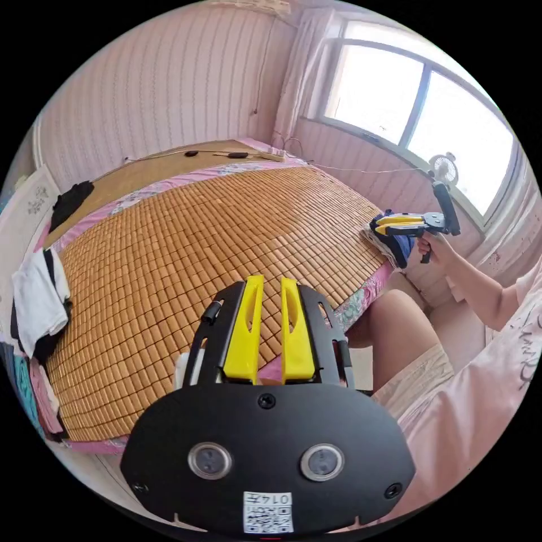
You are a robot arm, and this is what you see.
| point 134,276 observed depth | 30.3 centimeters |
| point 263,192 camera depth | 60.1 centimeters |
| camera range to point 313,250 | 44.3 centimeters |
| distance from camera to point 371,323 | 35.3 centimeters |
| measured distance point 277,165 to point 371,323 | 97.6 centimeters |
| real distance point 313,250 to point 263,192 | 35.1 centimeters |
| estimated depth of point 343,191 | 77.6 centimeters |
